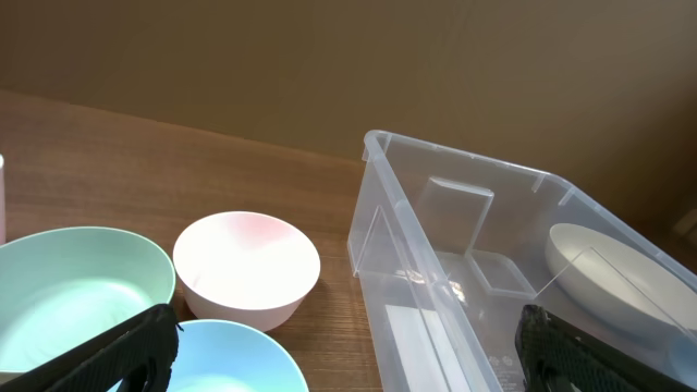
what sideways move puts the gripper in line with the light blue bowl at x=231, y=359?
left by 8.0 centimetres
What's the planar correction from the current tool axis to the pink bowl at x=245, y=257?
left by 10.1 centimetres / down by 13.2 centimetres
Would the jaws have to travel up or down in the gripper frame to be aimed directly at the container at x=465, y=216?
down
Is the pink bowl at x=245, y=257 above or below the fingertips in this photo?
above
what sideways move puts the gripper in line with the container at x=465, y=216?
right by 14.7 centimetres
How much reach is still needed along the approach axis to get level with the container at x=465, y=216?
32.1 centimetres
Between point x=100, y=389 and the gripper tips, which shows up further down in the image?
point x=100, y=389
